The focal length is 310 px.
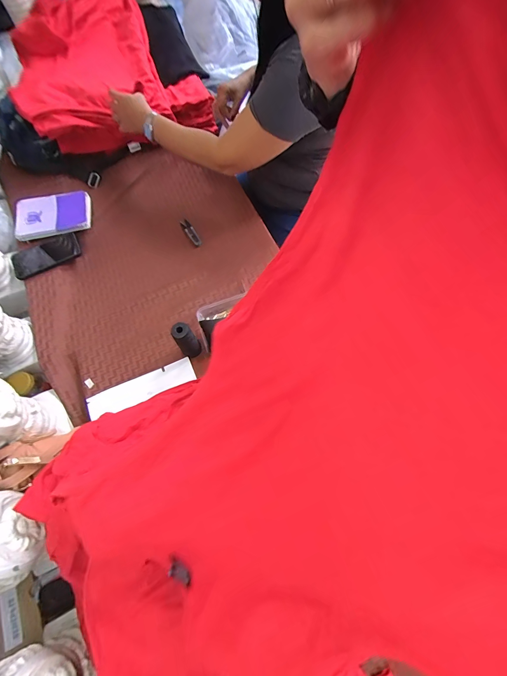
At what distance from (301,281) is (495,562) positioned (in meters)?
0.307

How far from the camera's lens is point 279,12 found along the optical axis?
0.550m

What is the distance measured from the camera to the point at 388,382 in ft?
1.118

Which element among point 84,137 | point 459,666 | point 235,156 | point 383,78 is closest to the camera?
point 383,78

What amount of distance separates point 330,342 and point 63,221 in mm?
773

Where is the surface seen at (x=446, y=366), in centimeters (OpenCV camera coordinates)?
(18.6, 2.7, 30.2)

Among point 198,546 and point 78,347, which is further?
point 78,347

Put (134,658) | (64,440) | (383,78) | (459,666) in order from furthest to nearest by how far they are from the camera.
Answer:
(64,440) > (134,658) > (459,666) > (383,78)

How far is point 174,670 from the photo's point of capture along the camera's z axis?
39.6 centimetres

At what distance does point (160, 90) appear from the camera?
0.895 m

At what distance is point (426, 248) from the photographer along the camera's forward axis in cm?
27.7

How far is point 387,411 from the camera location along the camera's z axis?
1.120ft

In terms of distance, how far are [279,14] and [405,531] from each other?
809 millimetres

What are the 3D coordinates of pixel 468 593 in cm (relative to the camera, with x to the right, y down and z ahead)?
(18.9, 22.5, 27.6)

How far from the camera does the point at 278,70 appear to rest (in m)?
0.602

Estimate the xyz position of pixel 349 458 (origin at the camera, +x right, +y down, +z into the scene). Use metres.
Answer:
(0.111, 0.139, 0.362)

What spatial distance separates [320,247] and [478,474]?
0.261 m

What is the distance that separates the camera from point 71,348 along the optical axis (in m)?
0.716

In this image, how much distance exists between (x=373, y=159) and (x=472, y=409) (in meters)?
0.238

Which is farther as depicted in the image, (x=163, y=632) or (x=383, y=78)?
(x=163, y=632)

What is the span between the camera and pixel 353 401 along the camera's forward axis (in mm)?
361

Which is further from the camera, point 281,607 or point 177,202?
point 177,202

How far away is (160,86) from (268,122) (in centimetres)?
47.6
